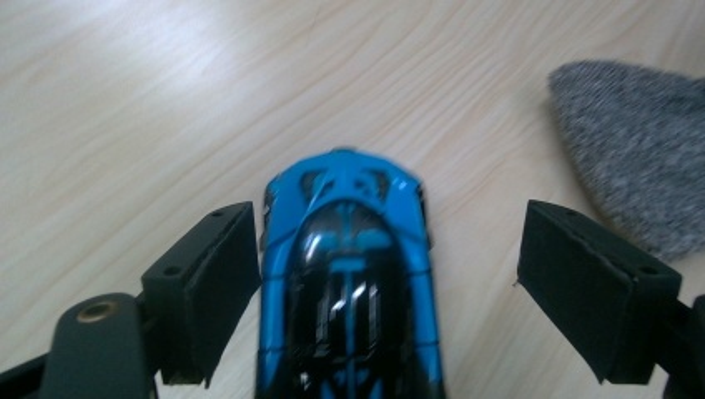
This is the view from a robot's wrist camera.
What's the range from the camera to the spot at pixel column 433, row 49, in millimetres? About 223 mm.
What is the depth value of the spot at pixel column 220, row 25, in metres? About 0.229 m.
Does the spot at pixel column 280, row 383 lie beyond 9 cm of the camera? Yes.
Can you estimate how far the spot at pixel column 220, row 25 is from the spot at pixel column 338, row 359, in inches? About 8.5 in.
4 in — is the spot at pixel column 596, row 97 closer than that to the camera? No.
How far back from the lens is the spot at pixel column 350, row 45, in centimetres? About 22.3 cm.
